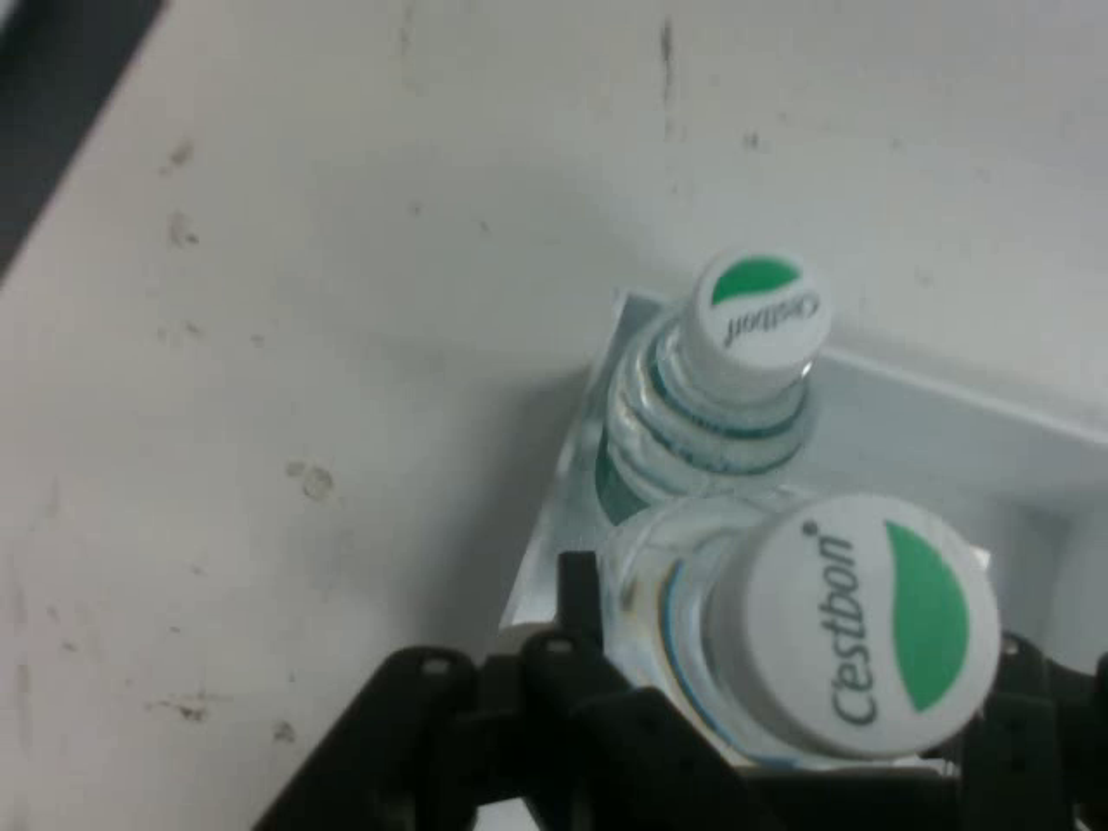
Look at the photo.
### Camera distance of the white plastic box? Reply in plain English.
Roughly 15.5 inches.

